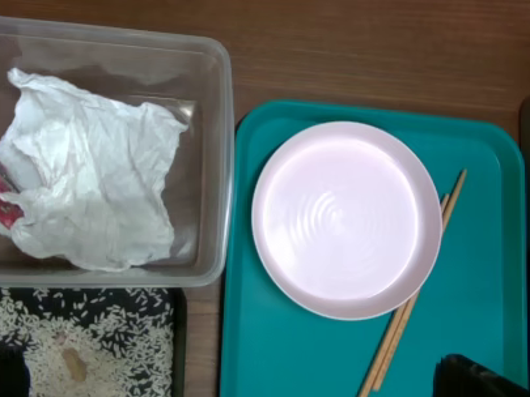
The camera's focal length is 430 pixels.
So in this shot, is the white napkin at (84, 152) right or left of the plate at (346, 212)? left
Is the plate at (346, 212) narrower than 7.8cm or not? no
To get the plate at (346, 212) to the white napkin at (84, 152), which way does it have to go in the frame: down or up? up
